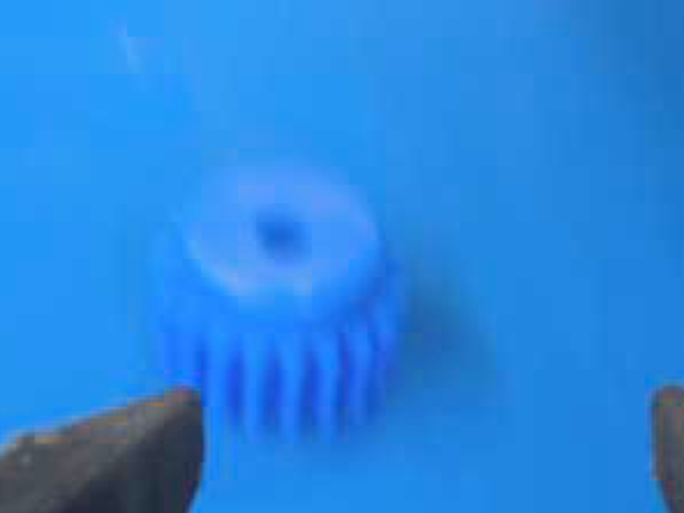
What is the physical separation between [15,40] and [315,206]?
0.528 ft

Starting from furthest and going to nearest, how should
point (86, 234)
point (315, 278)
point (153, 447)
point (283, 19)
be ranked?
point (283, 19) > point (86, 234) > point (315, 278) > point (153, 447)

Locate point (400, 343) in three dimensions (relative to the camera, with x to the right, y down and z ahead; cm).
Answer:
(1.6, 2.3, 40.5)

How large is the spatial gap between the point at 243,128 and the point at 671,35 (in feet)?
0.526

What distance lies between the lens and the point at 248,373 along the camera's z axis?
0.365 metres

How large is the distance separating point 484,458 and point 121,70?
190 mm

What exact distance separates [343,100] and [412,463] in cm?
15.1

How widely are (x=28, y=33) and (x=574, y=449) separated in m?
0.235

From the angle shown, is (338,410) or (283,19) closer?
(338,410)

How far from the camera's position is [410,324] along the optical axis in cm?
41.1

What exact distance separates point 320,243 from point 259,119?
112 millimetres

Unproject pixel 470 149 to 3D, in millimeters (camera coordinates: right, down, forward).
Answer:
(40, -34, 471)

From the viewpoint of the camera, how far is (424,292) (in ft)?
1.381

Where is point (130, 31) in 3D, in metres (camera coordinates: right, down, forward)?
(-0.069, -0.074, 0.505)

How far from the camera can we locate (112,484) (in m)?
0.129

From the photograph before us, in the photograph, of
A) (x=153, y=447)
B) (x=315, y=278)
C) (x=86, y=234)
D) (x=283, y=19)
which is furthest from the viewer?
(x=283, y=19)

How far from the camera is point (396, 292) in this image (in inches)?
14.96

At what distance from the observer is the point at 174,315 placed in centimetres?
37.2

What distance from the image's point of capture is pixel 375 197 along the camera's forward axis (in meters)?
0.450

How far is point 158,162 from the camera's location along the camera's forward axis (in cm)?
45.6

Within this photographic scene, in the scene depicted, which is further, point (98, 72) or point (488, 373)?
point (98, 72)

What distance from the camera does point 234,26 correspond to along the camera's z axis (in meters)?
0.511

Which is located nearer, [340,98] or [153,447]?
[153,447]
